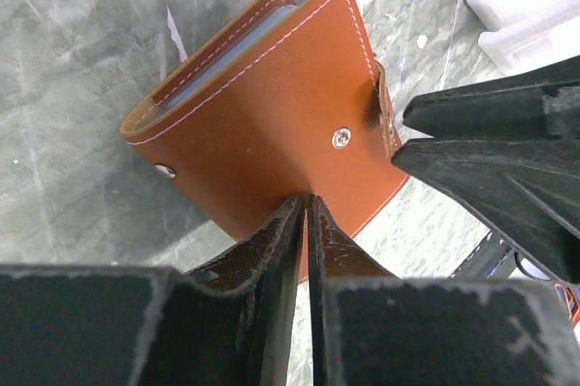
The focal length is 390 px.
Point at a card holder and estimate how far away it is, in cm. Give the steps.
Pixel: (291, 119)
Opposite edges: (203, 209), (372, 55)
Size in pixels = √((372 − 203)² + (209 − 55)²) = 229 px
Physical size ≈ 7.9 cm
Distance from the camera = focal length × physical size ÷ size in pixels = 390 × 7.9 ÷ 229 = 13.5 cm
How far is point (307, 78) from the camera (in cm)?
12.5
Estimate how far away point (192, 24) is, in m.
0.117
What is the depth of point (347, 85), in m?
0.138
